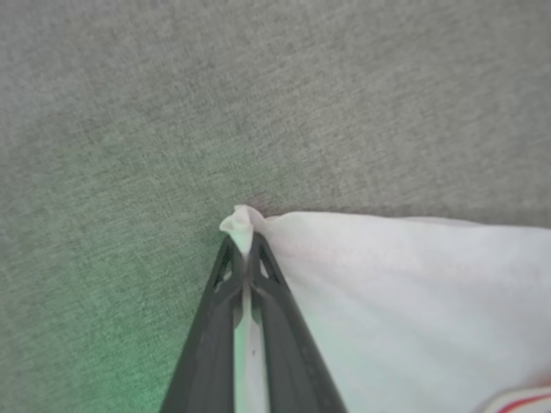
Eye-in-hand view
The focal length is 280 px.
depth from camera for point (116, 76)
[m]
0.09 m
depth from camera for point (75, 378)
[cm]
10 cm
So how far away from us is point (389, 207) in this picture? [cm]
11 cm
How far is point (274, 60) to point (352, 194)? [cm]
5 cm
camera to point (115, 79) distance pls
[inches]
3 in
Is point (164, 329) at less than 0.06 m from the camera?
no
